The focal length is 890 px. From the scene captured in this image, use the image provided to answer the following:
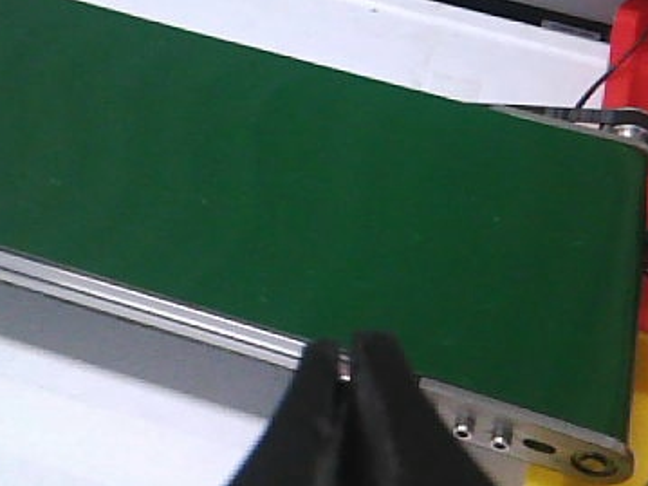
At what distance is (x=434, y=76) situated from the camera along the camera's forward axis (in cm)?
52.9

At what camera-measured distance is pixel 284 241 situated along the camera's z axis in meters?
0.362

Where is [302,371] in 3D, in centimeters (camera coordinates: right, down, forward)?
(-0.2, 1.5, 10.3)

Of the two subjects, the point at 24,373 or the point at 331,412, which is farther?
the point at 24,373

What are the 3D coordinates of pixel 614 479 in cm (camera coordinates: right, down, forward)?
(10.5, 8.4, 32.9)

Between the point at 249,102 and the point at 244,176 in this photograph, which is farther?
the point at 249,102

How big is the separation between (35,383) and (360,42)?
0.915ft

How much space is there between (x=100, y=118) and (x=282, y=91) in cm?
8.4

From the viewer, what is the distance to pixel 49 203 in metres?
0.365

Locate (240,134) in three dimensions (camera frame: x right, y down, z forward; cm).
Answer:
(-3.7, -4.9, 39.6)

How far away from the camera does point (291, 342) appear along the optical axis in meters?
0.336

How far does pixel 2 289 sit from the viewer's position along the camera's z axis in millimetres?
418

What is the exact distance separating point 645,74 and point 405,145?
0.220 meters

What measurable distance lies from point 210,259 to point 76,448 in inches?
3.89

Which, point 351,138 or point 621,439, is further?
point 351,138

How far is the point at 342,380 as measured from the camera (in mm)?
101

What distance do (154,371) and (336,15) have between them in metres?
0.268

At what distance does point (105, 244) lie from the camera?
35.4 cm

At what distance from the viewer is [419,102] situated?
41.5cm

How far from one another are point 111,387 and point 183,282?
7.7 cm

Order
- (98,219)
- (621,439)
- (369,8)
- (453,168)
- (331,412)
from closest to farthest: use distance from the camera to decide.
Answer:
(331,412), (621,439), (98,219), (453,168), (369,8)

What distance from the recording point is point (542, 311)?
34.9 cm

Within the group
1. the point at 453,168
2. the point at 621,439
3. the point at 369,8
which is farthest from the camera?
the point at 369,8
